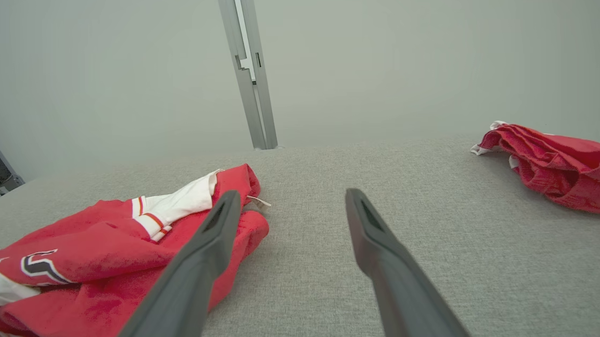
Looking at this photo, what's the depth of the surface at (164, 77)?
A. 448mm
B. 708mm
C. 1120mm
B. 708mm
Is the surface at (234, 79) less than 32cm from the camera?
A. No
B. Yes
A. No
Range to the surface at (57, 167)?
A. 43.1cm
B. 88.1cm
B. 88.1cm
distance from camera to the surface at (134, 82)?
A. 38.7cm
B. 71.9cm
B. 71.9cm
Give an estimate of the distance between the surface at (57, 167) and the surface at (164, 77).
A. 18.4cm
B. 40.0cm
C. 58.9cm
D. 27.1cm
C. 58.9cm
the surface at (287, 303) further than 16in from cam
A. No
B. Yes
A. No
